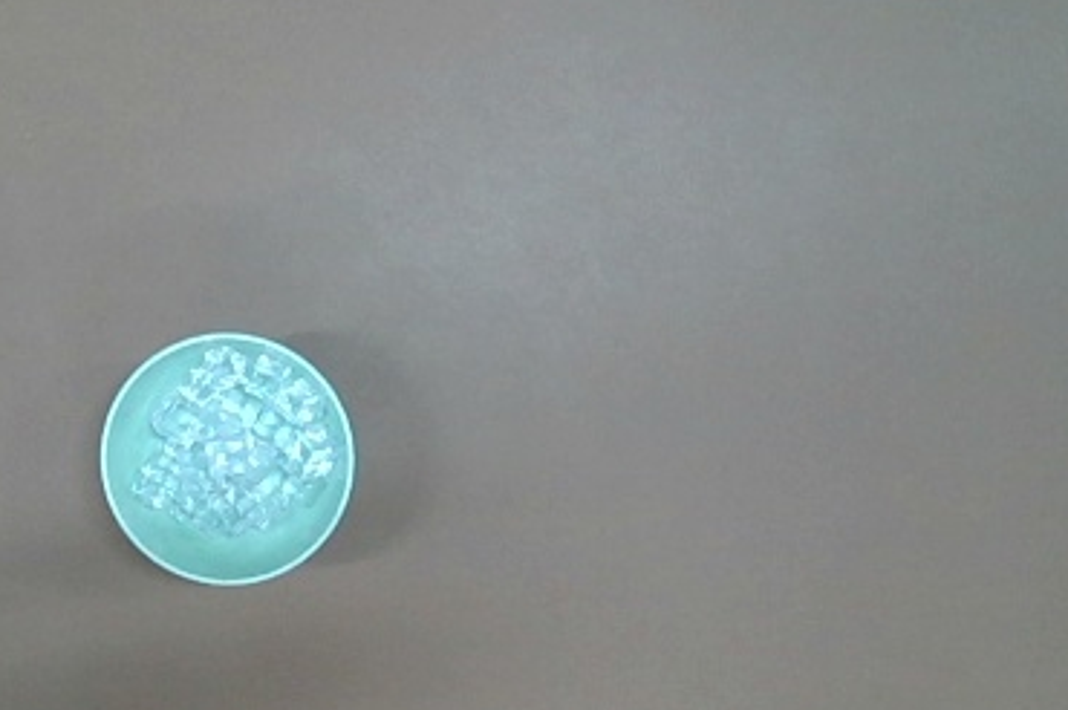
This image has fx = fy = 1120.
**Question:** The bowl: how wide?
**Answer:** The bowl: about 5.4 in.

